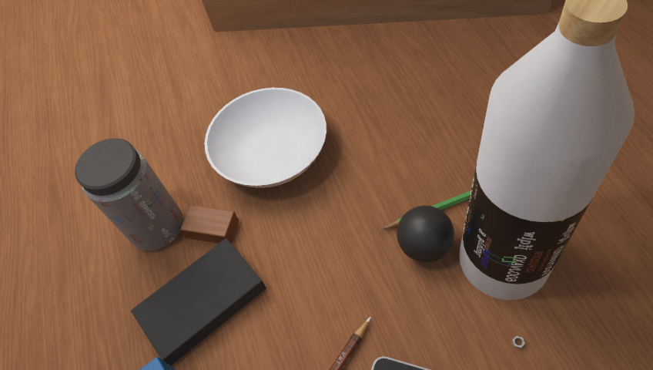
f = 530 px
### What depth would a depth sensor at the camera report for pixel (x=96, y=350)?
53.6 centimetres

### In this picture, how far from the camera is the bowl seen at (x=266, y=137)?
65.5 centimetres

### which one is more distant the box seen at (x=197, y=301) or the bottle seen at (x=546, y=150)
the box

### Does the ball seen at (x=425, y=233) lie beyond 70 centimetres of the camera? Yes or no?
no

